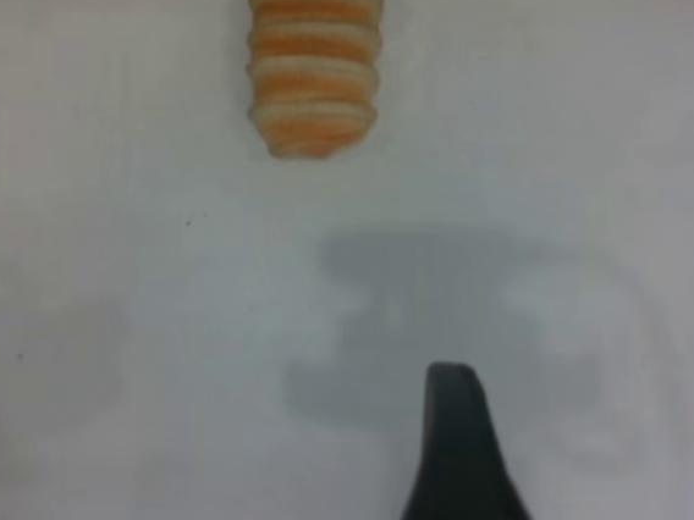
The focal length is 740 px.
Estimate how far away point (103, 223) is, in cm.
37.2
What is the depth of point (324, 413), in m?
0.37
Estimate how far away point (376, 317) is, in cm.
37.4
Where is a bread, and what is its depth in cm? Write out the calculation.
Location: (314, 40)
Endpoints: (249, 43), (380, 47)
Apparent span = √((380 - 249)² + (47 - 43)²) = 131 px
Real span ≈ 6.2 cm
Distance from the camera = focal length × real span / apparent span = 740 × 6.2 / 131 = 35.0 cm
